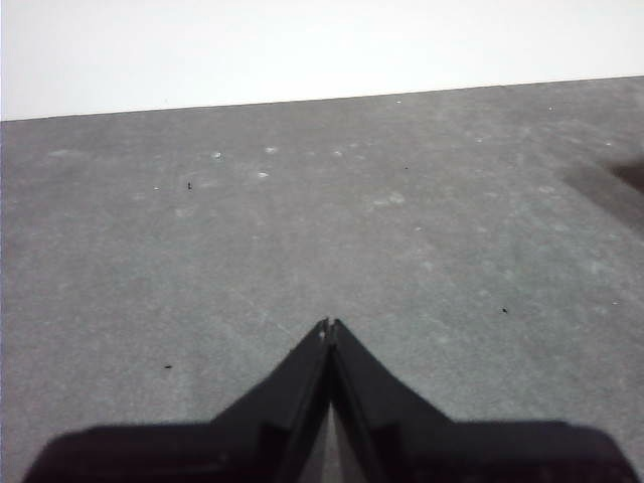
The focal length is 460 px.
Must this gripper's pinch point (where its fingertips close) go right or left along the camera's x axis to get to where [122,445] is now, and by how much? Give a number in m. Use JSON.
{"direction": "left", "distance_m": 0.024}

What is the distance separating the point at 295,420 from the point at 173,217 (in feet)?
1.210

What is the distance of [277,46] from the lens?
67.5cm

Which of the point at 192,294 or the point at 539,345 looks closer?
the point at 539,345

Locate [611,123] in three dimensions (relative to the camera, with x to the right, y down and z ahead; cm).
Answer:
(38.0, -16.1, 62.0)

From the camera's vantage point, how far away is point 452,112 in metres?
0.666

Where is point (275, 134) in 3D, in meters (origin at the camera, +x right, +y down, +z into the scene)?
(-0.072, -0.142, 0.602)

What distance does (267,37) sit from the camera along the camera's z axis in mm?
665

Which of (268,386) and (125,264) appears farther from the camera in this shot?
(125,264)

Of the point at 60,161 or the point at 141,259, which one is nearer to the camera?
the point at 141,259

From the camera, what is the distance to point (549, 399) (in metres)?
0.249

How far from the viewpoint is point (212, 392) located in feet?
0.838

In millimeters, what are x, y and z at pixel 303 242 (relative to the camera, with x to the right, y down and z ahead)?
(-22, 0, 383)

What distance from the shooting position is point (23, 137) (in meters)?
0.599

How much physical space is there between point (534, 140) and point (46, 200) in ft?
1.810

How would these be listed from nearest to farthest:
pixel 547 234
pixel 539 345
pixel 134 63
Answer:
pixel 539 345, pixel 547 234, pixel 134 63

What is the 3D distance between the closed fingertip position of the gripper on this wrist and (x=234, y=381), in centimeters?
14.9

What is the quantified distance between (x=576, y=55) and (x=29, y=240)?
2.750ft

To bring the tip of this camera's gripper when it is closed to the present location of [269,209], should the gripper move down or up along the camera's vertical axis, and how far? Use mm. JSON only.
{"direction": "up", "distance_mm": 58}

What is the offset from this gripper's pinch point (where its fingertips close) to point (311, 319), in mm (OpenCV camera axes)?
(-12, 24, 171)

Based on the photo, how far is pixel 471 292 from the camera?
32.7 cm

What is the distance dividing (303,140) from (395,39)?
25.6 centimetres

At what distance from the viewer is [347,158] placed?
0.532m

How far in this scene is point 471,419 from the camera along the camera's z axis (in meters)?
0.240

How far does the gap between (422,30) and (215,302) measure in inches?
22.65

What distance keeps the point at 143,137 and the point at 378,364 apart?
579 mm

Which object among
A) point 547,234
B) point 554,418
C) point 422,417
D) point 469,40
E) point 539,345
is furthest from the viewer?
point 469,40
